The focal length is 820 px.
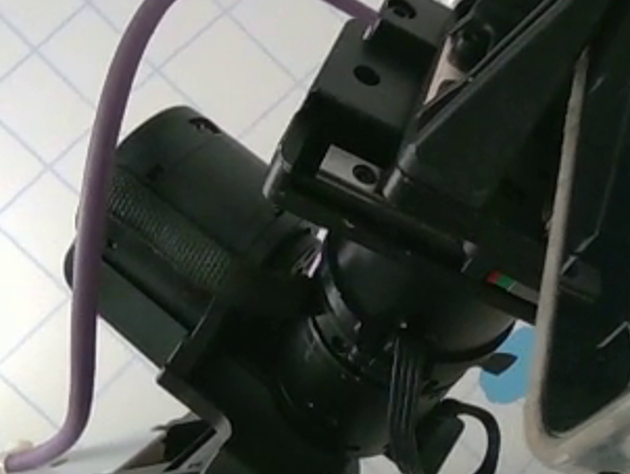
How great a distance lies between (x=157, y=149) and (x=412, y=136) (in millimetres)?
109

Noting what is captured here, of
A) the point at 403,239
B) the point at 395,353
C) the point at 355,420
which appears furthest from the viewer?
the point at 355,420

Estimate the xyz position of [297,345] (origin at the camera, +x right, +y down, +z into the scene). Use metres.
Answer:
(-0.005, 0.033, 0.252)

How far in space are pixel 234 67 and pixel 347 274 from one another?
0.59 meters

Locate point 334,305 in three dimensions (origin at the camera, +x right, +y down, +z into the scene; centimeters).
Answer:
(0.6, 1.9, 22.7)

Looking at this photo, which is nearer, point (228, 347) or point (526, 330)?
point (228, 347)

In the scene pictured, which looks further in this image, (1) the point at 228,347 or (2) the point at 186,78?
(2) the point at 186,78

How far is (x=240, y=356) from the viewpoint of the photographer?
275 mm

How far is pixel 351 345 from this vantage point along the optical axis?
0.746ft

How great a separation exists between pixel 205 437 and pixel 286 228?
0.09m

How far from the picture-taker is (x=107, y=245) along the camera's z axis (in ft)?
0.86

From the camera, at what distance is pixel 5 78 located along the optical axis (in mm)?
783

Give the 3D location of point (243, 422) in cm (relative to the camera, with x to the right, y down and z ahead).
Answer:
(-2.1, 5.7, 26.1)

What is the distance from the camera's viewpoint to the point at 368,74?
200 millimetres

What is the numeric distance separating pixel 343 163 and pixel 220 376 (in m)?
0.11

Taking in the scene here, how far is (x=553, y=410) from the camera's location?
3.90 inches

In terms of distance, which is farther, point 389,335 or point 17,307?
point 17,307

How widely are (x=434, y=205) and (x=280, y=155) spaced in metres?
0.04

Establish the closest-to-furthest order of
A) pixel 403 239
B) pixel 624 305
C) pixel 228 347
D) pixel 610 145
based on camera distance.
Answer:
pixel 624 305
pixel 610 145
pixel 403 239
pixel 228 347

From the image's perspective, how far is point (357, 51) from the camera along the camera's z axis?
20.2cm

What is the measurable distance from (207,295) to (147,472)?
72 mm

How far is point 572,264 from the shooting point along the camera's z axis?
11.9 cm

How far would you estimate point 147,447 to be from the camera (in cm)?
30.7
